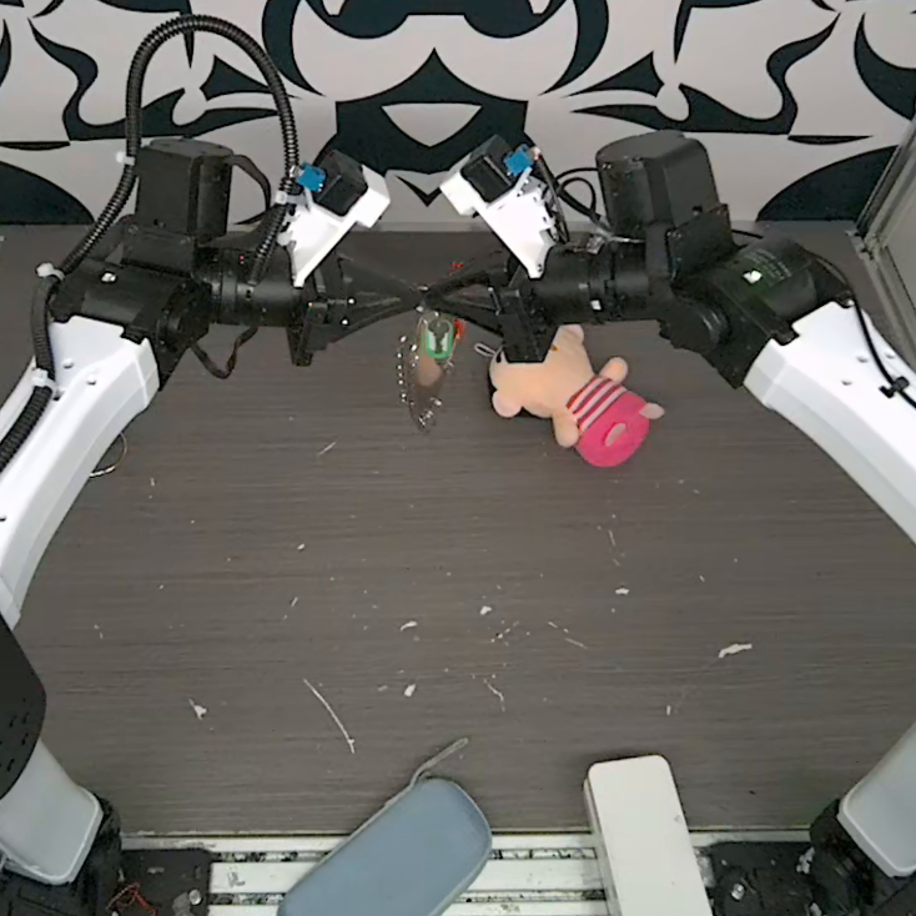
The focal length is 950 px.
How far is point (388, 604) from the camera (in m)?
0.91
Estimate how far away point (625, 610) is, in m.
0.92
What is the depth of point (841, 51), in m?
1.10
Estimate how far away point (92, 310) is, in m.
0.57
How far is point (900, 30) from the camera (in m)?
1.07
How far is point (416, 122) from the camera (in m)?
1.17
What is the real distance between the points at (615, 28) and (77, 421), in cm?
80.3
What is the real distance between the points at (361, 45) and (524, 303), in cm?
56.0
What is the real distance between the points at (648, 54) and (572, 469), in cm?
49.4
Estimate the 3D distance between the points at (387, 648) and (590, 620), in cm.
19.8
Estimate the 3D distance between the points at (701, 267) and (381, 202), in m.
0.21
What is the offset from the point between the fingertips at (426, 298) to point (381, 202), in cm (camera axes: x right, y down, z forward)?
-3.4, -6.4, -7.9
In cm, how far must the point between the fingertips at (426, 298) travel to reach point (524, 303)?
10.8
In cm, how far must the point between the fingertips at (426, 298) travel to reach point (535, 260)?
11.0
